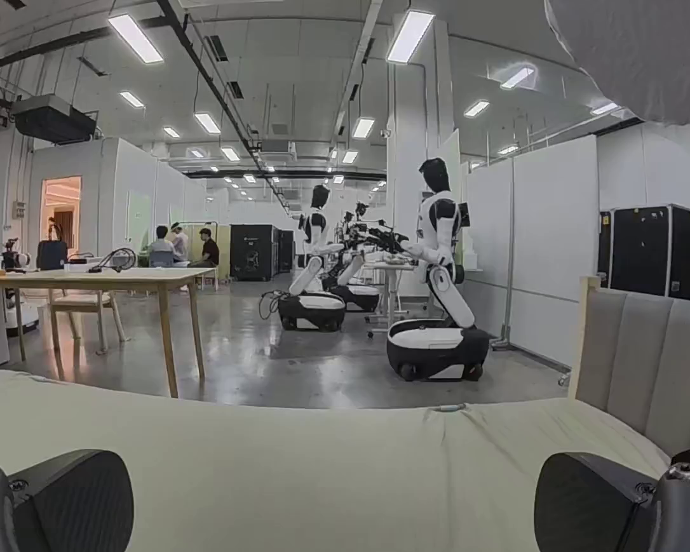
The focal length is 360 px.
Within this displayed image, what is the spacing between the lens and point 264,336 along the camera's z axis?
359.0 centimetres

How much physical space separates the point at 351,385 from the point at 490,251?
2.048m

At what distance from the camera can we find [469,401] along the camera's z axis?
203.2 centimetres

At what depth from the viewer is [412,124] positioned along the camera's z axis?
573.3 cm

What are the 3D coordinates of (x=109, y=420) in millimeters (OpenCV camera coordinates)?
(-593, 362, 734)

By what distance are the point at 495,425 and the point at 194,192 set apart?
26.756ft

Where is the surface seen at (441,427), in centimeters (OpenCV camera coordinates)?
(24.3, 37.5, 82.7)

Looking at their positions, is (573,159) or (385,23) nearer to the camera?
(573,159)

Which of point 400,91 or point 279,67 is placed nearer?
point 400,91

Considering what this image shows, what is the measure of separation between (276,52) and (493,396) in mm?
7435

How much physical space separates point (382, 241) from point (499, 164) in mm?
1802

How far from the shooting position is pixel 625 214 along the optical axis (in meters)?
3.304

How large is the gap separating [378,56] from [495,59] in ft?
8.067

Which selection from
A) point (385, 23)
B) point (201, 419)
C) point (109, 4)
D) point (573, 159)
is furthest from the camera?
point (385, 23)

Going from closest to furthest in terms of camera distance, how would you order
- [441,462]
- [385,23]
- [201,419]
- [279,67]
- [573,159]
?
[441,462], [201,419], [573,159], [385,23], [279,67]

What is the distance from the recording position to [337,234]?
3.857 meters

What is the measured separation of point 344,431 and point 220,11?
272.70 inches

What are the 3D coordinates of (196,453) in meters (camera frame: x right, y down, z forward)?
(-0.312, 0.375, 0.657)

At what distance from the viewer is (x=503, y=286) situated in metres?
3.214

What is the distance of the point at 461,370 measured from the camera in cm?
231.1

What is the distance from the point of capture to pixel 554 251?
100.79 inches

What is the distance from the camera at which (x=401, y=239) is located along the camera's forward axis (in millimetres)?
2243

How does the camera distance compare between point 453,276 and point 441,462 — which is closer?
point 441,462
